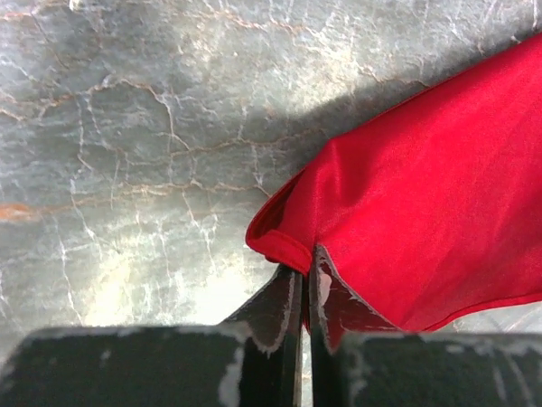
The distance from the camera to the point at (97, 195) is 13.2 cm.
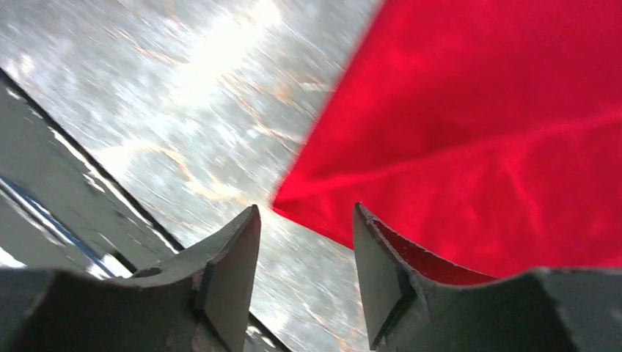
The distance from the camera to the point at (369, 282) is 10.7 cm.
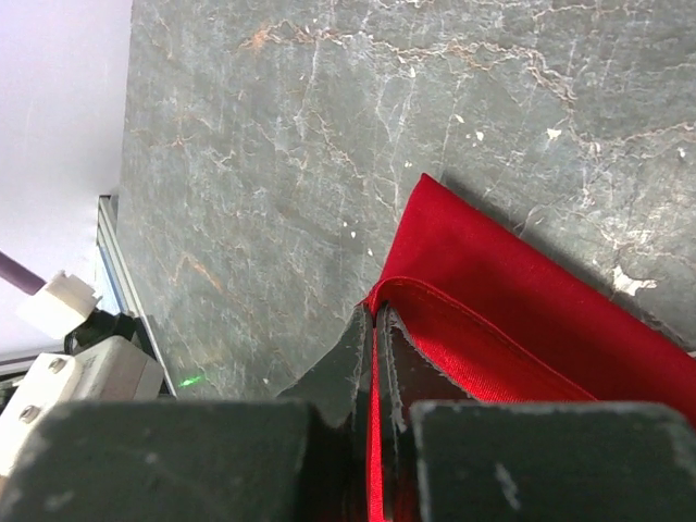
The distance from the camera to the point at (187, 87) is 36.1 cm.
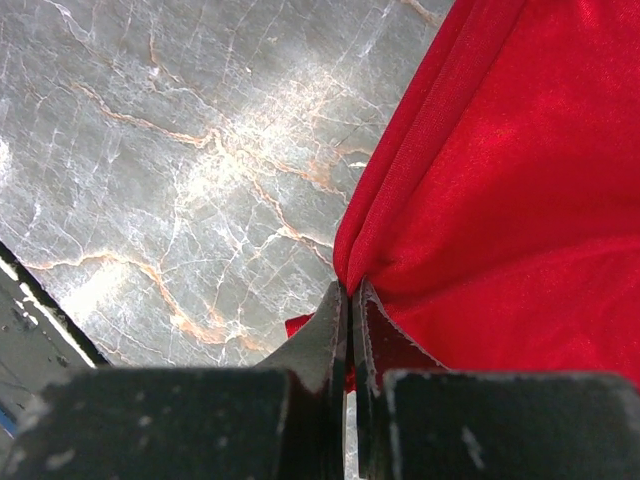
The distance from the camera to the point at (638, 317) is 14.9 cm.
